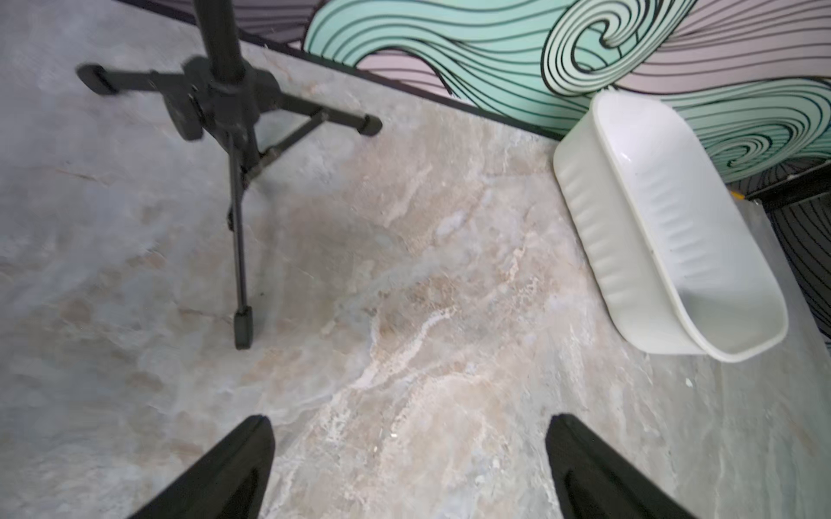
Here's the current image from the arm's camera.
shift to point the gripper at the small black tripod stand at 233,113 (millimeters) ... left 88, up 86
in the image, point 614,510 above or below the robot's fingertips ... below
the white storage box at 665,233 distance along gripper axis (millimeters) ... 275
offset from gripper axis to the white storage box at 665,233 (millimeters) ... right 318, down 42
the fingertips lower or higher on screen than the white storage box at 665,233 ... lower
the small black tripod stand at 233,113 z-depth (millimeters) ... 147
